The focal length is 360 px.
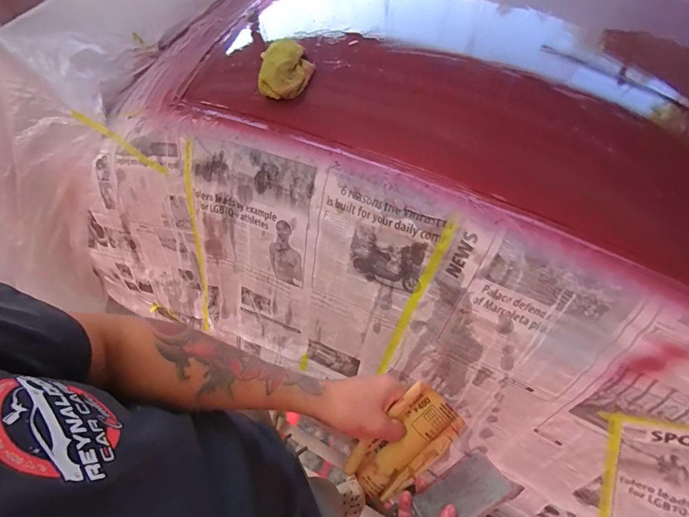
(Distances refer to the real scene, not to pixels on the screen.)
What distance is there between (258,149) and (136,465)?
0.602 metres

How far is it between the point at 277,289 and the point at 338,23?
6.651ft

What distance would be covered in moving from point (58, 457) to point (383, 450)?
335mm

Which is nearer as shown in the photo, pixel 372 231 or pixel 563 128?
pixel 372 231

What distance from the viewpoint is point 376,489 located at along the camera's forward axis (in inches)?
16.43

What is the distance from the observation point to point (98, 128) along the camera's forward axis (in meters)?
0.884

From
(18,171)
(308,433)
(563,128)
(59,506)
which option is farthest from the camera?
(563,128)

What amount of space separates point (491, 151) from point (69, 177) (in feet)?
5.396

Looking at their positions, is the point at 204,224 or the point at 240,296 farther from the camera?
the point at 240,296

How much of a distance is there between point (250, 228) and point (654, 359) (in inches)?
29.82

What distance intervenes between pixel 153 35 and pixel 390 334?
1137mm

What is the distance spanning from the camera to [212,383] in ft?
1.155

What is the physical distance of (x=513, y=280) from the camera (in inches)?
23.36

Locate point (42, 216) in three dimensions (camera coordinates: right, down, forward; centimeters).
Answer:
(-90.8, -12.6, 107.8)

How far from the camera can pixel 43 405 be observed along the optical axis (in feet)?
0.655

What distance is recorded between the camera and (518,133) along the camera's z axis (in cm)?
165.8

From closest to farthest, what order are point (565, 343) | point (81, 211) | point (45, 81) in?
point (565, 343)
point (45, 81)
point (81, 211)

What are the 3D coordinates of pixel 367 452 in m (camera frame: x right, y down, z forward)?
(0.028, 0.230, 0.426)

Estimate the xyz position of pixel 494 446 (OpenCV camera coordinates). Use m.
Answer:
(0.331, 0.415, 0.789)

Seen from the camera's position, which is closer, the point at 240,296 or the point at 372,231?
the point at 372,231

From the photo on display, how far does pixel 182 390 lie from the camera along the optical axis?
342mm

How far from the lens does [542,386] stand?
0.660 metres

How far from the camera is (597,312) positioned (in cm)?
56.6
